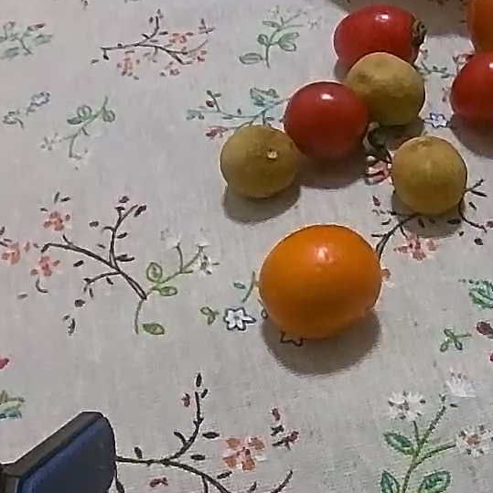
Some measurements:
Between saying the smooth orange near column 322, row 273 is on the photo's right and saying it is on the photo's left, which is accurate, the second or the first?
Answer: the first
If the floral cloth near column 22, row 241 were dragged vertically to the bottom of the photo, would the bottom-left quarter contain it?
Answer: yes
